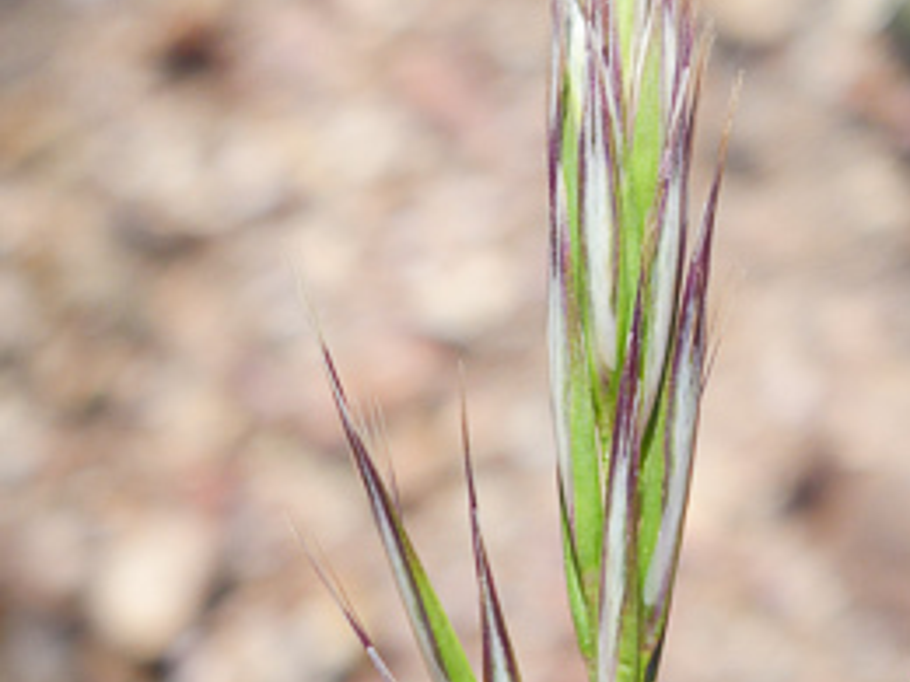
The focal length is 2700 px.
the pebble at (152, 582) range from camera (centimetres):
22
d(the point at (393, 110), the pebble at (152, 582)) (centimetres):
5
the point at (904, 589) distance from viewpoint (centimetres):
22
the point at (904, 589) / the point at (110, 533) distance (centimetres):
6
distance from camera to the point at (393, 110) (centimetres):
24
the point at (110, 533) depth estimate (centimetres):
22
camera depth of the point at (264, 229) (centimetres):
23
